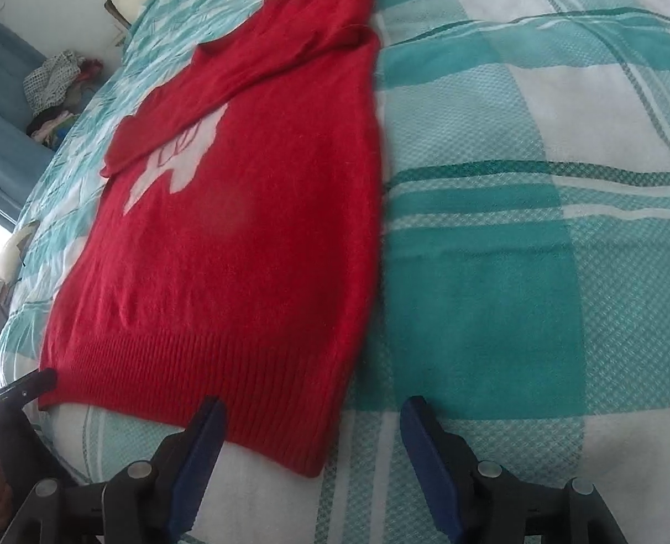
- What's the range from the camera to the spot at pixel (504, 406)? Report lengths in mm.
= 92
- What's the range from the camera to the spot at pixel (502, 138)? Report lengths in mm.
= 128
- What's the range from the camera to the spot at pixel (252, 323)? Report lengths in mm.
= 139
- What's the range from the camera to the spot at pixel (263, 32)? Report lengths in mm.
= 321
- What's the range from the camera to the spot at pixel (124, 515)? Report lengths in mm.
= 47
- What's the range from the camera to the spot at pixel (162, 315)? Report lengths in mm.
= 168
